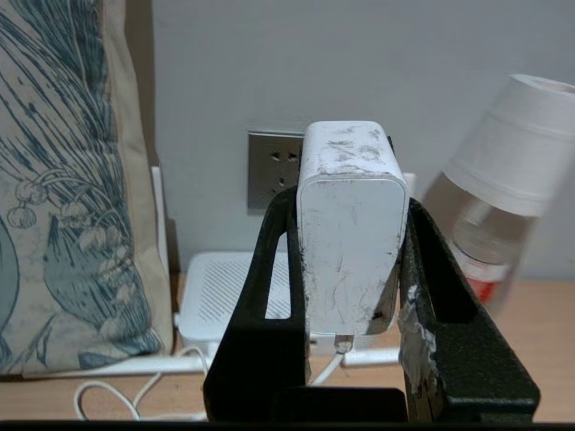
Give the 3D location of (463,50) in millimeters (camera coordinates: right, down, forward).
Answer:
(172, -161, 372)

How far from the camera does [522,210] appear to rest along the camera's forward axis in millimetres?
332

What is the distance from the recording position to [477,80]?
386 mm

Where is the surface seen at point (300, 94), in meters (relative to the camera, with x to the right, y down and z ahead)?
(0.014, -0.120, 0.388)

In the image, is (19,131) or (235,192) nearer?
(19,131)

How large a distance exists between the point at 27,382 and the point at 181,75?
1.091ft

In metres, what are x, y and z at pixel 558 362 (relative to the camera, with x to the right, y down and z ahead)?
(0.296, 0.161, 0.404)

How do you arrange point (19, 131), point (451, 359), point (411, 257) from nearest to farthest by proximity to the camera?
point (451, 359) → point (411, 257) → point (19, 131)

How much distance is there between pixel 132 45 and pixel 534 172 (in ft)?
1.20

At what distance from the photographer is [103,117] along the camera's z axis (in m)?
0.29

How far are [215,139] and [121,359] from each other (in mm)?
237

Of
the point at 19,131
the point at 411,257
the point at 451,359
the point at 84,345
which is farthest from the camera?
the point at 84,345

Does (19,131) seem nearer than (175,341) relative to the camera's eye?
Yes

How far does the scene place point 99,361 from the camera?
1.238 feet

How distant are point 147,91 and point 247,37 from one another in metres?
0.11

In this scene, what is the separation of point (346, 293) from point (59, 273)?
275 mm

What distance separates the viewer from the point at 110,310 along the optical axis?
355 mm

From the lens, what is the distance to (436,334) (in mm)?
76

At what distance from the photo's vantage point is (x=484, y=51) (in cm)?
37.3

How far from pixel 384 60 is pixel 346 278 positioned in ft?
1.05

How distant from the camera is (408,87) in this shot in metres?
0.39

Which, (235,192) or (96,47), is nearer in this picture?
(96,47)

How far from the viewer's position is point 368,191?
0.329ft
